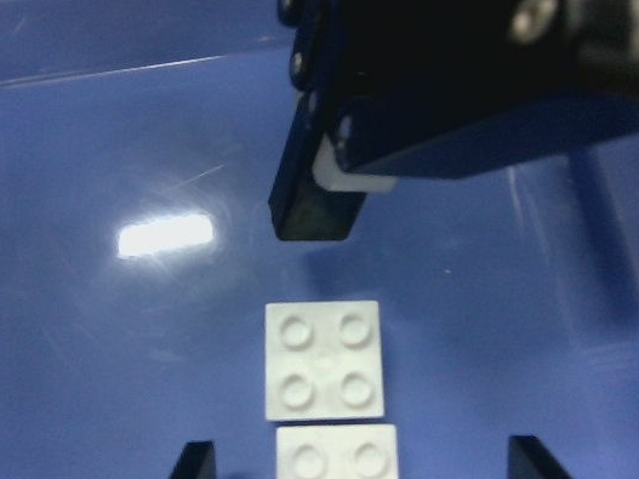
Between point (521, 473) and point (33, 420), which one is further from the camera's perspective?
point (33, 420)

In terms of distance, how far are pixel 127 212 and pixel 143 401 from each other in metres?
0.064

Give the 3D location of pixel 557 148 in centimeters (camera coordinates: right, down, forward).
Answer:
(3.2, -1.2, 7.7)

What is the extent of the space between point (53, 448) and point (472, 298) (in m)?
0.141

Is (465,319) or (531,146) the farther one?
(465,319)

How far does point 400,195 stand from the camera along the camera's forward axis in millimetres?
199

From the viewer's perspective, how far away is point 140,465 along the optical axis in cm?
16.9

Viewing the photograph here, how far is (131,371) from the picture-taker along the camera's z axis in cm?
17.8

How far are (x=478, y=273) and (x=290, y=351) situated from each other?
72mm

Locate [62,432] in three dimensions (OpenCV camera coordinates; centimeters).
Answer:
(-7.9, 5.9, 17.2)

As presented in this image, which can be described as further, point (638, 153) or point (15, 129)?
point (15, 129)

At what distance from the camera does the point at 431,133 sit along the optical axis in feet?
0.261

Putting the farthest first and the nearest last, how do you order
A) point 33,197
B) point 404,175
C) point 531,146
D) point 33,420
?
1. point 33,197
2. point 33,420
3. point 404,175
4. point 531,146

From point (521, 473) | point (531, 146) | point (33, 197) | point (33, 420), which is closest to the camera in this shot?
point (531, 146)

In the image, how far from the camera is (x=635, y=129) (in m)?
0.070

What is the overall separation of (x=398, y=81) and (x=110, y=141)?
142 millimetres

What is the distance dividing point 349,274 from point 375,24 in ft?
0.349

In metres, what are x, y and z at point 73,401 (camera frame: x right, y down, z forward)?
(-0.077, 0.051, 0.174)

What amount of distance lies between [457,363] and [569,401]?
0.038 metres

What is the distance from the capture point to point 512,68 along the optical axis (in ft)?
0.212

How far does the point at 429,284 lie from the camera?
19.0 centimetres

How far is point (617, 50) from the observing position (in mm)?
59

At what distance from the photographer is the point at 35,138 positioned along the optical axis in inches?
7.89
